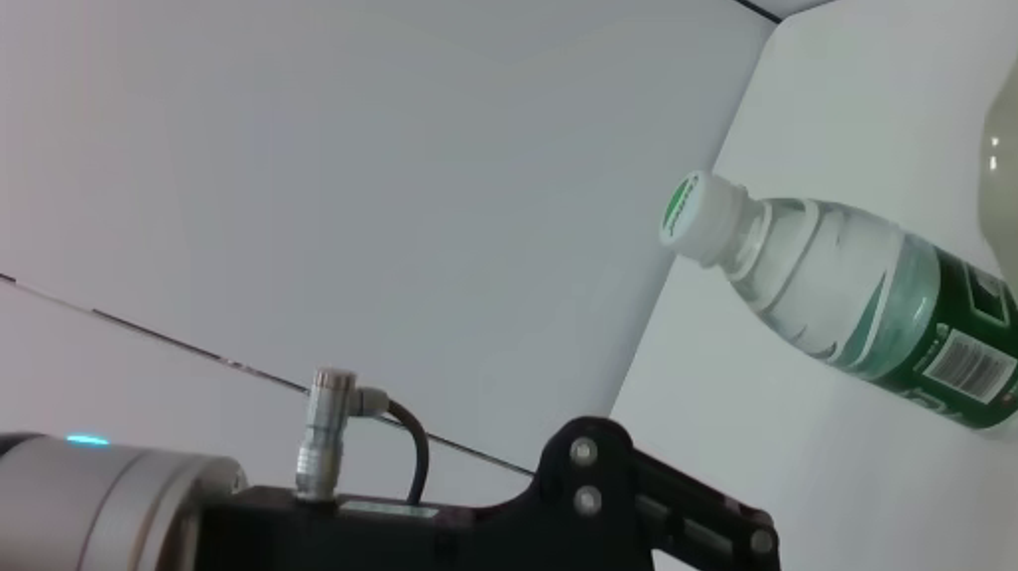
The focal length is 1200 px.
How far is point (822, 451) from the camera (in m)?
0.63
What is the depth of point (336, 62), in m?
0.85
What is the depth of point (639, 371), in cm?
89.6
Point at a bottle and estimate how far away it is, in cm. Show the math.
Pixel: (854, 288)
Opposite edges: (846, 371), (913, 236)
Apparent size = sqrt((913 - 846)**2 + (371 - 236)**2) = 151 px
Real size ~ 5.6 cm
Distance = focal length * real size / apparent size = 1200 * 5.6 / 151 = 44.5 cm
